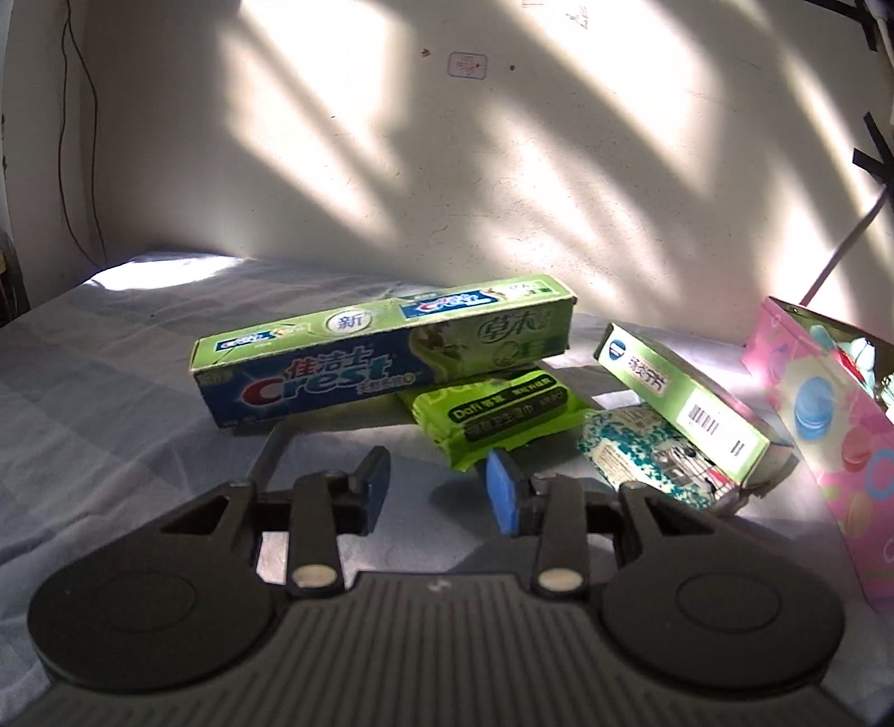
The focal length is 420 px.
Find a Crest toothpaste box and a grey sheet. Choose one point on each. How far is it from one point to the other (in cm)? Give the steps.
Crest toothpaste box: at (380, 358), depth ≈ 20.1 cm
Grey sheet: at (112, 381), depth ≈ 22.1 cm
Gap in the image plane ≈ 19.3 cm
Depth gap = 22.1 − 20.1 = 2.0 cm
Straight-line distance = √(gap in the image plane² + depth gap²) = √(19.3² + 2.0²) = 19.4 cm
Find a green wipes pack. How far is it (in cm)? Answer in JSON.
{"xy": [498, 417], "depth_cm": 19.8}
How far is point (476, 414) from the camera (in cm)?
19.8
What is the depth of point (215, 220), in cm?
42.8
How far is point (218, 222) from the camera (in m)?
0.429
